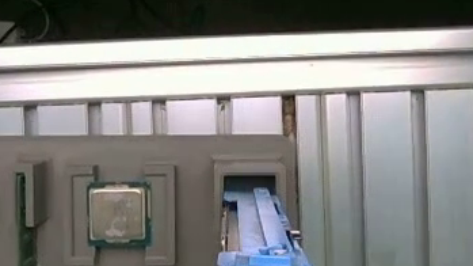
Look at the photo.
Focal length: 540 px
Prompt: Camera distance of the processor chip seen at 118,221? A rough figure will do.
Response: 312 mm

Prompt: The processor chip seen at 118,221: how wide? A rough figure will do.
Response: 35 mm

